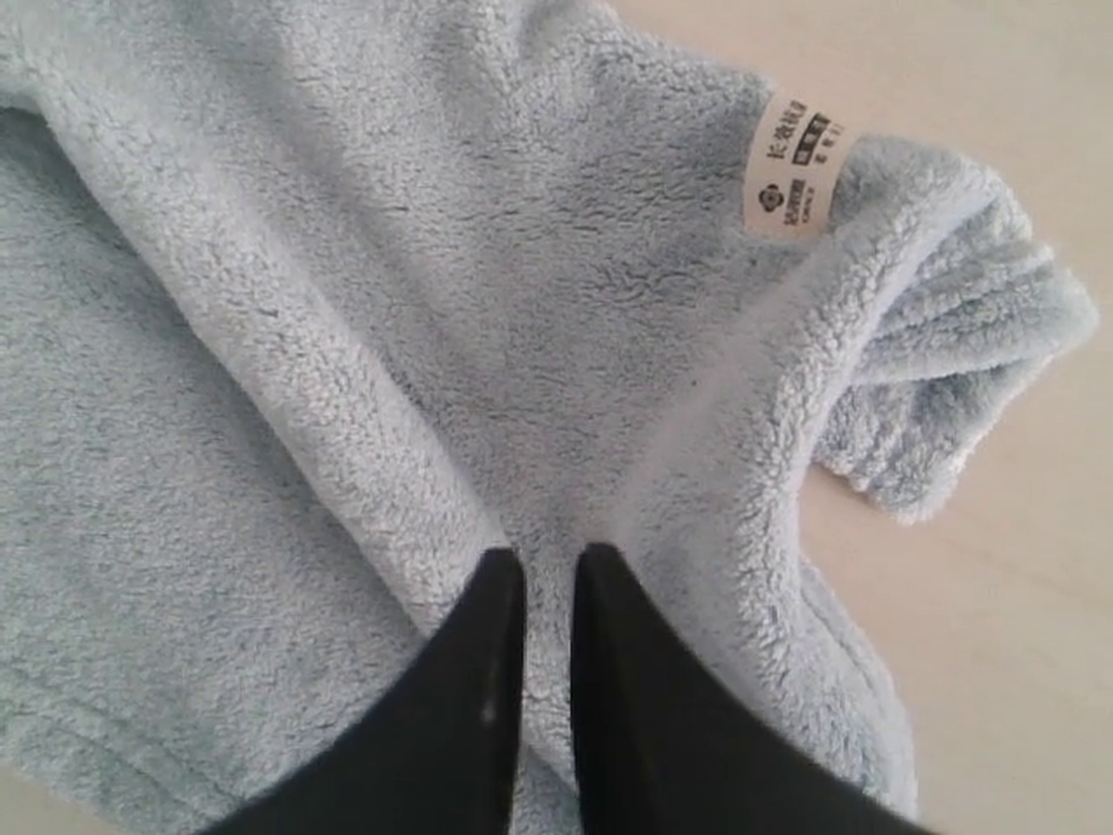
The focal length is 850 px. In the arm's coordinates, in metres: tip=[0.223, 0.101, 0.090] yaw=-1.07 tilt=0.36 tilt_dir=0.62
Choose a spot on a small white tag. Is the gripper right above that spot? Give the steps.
Small white tag: pixel (797, 152)
Going straight down, the gripper lands at: (560, 505)
Gap right in the image ≈ 0.052 m
Gap up in the image ≈ 0.085 m
Image right, in the arm's axes = (cos(yaw), sin(yaw)) = (cos(-1.07), sin(-1.07)) = (0.480, -0.877)
Image up, in the arm's axes = (-sin(yaw), cos(yaw)) = (0.877, 0.480)
Move = gap right * image right + gap up * image up = 0.052 * (0.480, -0.877) + 0.085 * (0.877, 0.480) = (0.100, -0.005) m
New position = tip + move = (0.223, 0.101) + (0.100, -0.005) = (0.323, 0.096) m
Distance to move = sqrt(0.100^2 + (-0.005)^2) = 0.100 m
Lined up (within 0.02 m)? 0.100 >= 0.02, so no
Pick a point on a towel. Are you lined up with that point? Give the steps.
Towel: pixel (388, 287)
Going straight down, the gripper lands at: (560, 505)
Gap right in the image ≈ -0.045 m
Gap up in the image ≈ 0.054 m
Image right, in the arm's axes = (cos(yaw), sin(yaw)) = (cos(-1.07), sin(-1.07)) = (0.480, -0.877)
Image up, in the arm's axes = (-sin(yaw), cos(yaw)) = (0.877, 0.480)
Move = gap right * image right + gap up * image up = -0.045 * (0.480, -0.877) + 0.054 * (0.877, 0.480) = (0.026, 0.065) m
New position = tip + move = (0.223, 0.101) + (0.026, 0.065) = (0.249, 0.166) m
Distance to move = sqrt(0.026^2 + 0.065^2) = 0.070 m
Lined up (within 0.02 m)? 0.070 >= 0.02, so no
